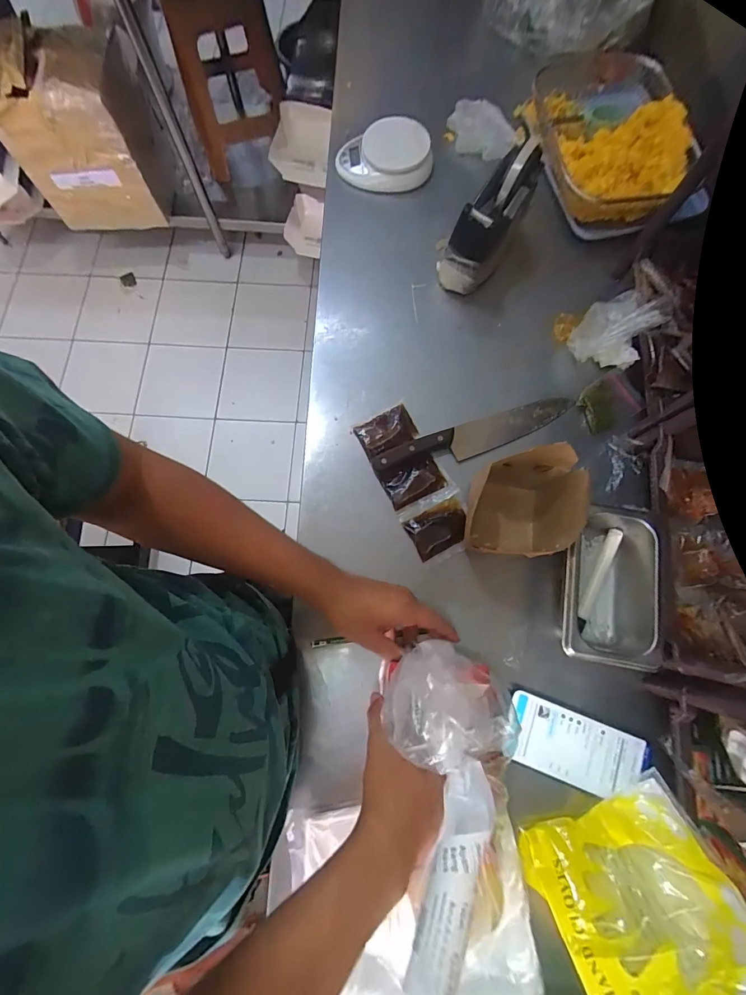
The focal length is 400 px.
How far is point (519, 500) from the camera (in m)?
0.429
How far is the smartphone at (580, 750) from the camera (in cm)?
44.5
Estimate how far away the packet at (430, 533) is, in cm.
51.0
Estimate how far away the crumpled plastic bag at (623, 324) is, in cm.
52.8
